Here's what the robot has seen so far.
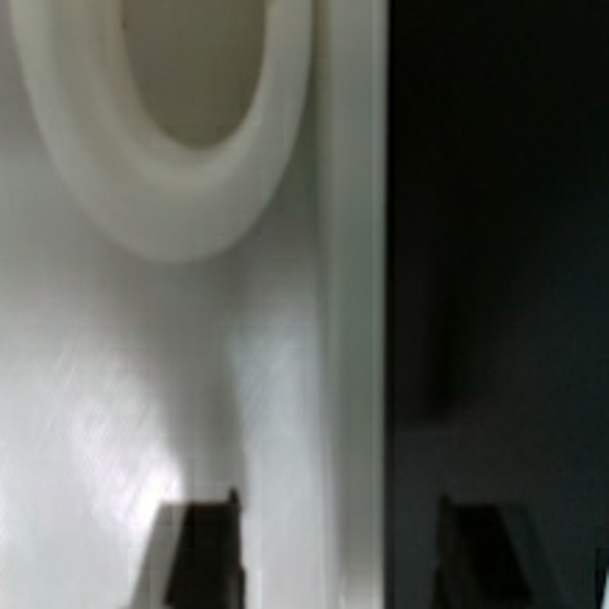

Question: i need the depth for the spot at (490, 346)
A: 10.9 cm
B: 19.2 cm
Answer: A

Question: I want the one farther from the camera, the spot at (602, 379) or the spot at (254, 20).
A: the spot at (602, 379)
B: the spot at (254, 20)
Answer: A

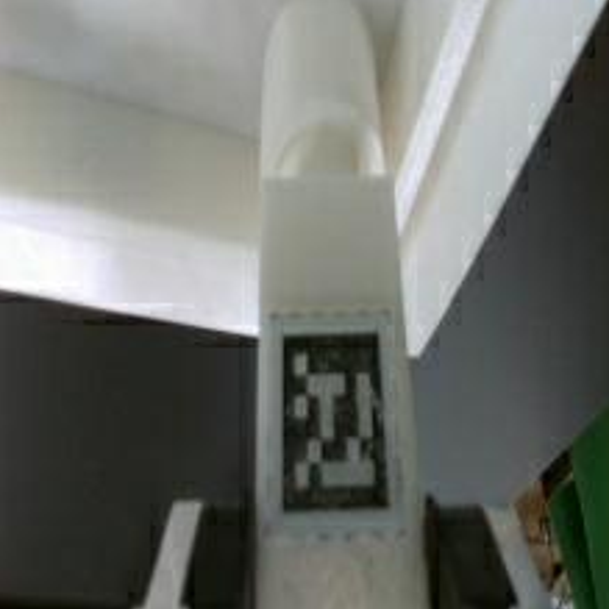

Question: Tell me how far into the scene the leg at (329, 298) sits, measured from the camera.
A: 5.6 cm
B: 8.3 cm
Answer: B

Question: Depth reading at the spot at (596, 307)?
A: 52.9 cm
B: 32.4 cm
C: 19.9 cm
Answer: C

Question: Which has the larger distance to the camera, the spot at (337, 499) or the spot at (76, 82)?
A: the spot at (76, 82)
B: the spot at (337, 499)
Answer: A

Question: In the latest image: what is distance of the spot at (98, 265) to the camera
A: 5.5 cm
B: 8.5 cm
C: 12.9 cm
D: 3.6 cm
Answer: C

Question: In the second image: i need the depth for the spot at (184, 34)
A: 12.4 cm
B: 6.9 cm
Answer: A

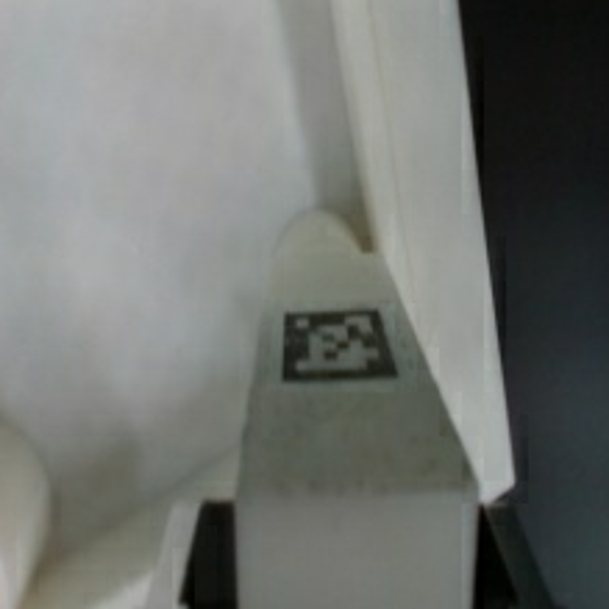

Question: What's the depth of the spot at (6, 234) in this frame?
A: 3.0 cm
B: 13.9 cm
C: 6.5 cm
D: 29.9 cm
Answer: B

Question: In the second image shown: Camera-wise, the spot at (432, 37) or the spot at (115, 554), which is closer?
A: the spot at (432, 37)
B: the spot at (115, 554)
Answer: A

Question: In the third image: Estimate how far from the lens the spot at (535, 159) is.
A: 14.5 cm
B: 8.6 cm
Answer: A

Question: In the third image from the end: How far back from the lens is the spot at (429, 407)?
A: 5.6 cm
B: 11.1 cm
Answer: B

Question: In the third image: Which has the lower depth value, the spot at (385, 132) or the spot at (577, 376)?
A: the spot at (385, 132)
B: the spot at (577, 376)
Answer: A

